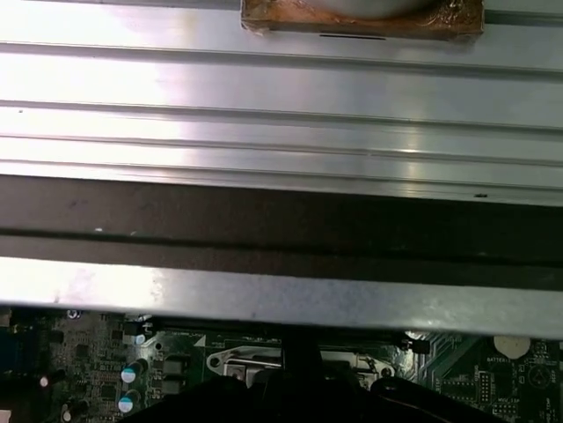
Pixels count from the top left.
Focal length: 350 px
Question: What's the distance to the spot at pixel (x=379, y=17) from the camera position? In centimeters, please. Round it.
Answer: 22

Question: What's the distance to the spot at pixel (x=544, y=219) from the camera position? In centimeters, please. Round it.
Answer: 5

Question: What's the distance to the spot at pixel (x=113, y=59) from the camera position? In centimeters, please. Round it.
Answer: 23

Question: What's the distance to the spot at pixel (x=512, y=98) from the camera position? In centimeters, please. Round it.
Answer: 23

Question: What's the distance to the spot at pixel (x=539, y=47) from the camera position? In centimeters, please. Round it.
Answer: 23

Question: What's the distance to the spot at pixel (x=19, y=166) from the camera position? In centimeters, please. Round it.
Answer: 23

